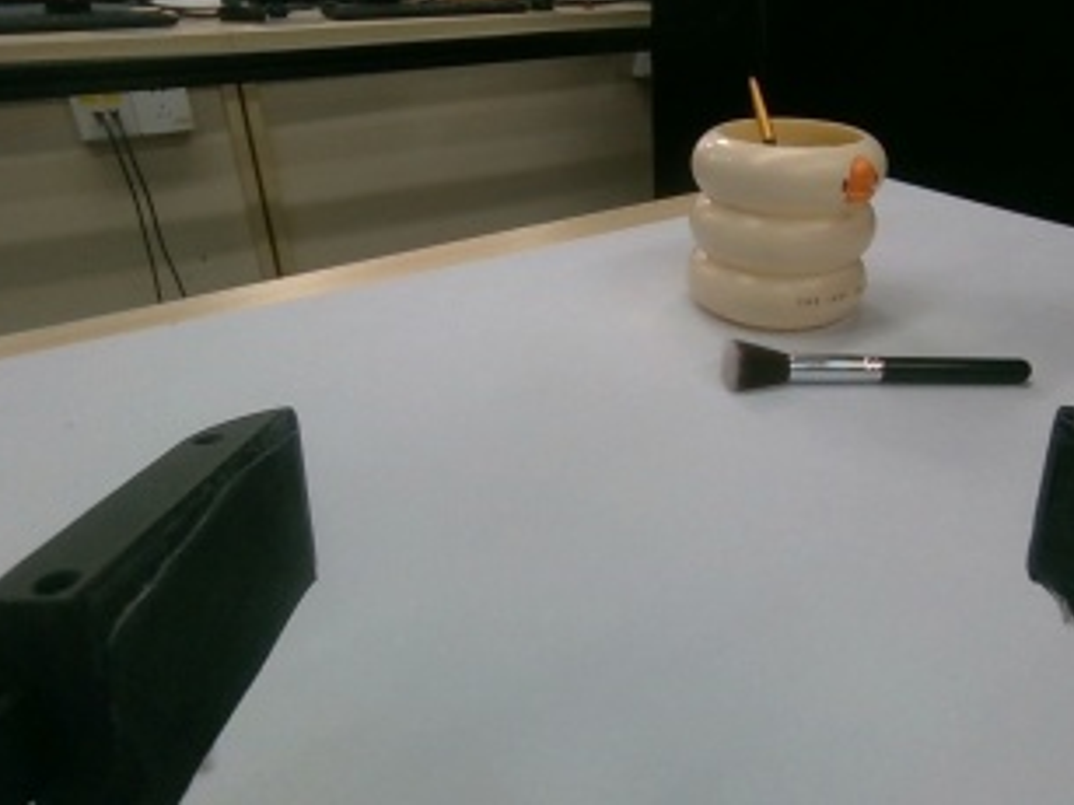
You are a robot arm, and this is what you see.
Taking depth into account, the holder at (785, 229) and the makeup brush at (872, 365) are 3 inches apart.
The makeup brush appears at a camera distance of 14 inches.
The width across the holder works out to 4 inches.
